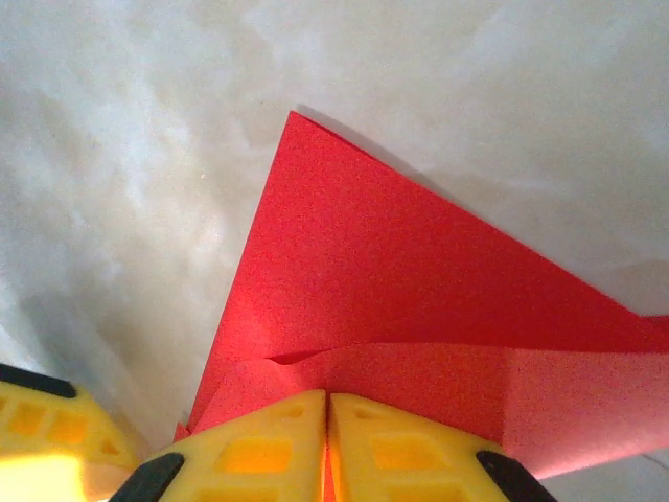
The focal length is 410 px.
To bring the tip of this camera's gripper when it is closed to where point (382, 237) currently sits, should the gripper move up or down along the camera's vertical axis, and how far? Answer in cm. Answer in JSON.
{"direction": "up", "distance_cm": 3.8}

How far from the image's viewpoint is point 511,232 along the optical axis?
0.206 feet

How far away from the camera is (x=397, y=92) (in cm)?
6.6

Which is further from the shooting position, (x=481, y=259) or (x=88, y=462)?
(x=88, y=462)

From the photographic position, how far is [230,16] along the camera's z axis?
7.8 cm

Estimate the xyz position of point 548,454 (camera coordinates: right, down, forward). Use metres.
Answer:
(0.035, 0.033, 0.067)

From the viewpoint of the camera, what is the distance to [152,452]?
14.3cm

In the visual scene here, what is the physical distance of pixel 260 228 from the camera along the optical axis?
3.41 inches

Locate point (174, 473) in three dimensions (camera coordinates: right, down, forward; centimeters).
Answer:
(-2.3, 3.2, 5.9)

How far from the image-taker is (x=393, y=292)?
0.074 m

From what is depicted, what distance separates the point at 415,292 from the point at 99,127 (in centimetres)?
9.4

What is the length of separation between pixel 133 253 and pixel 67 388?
0.203 ft

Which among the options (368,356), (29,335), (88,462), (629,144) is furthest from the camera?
(29,335)

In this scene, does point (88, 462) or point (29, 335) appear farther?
point (29, 335)

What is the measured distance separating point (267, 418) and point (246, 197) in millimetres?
45

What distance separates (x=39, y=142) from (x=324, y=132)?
10.5 cm

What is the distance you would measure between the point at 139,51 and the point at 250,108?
0.114 feet

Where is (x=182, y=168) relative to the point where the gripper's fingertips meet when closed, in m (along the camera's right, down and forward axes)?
(-0.036, -0.056, 0.003)

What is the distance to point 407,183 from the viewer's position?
6.8 cm

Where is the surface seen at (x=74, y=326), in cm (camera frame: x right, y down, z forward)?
(-9.4, 2.6, 14.7)

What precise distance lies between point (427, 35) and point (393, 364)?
0.056 metres

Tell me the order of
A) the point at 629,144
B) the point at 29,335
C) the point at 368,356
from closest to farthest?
the point at 629,144, the point at 368,356, the point at 29,335

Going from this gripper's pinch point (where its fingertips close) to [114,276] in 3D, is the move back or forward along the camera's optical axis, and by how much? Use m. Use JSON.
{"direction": "forward", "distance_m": 0.031}

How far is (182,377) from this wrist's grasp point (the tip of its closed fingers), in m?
0.053

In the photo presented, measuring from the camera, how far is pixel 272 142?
0.081 metres

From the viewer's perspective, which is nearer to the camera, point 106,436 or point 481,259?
point 481,259

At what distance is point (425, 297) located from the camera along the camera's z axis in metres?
0.071
